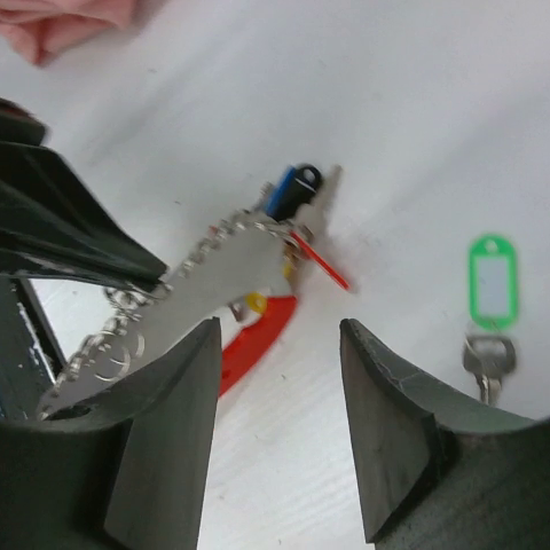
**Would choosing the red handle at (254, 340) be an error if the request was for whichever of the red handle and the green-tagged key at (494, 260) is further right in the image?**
yes

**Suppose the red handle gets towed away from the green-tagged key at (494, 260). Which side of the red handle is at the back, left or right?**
right

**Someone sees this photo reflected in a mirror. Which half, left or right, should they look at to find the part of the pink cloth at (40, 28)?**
right

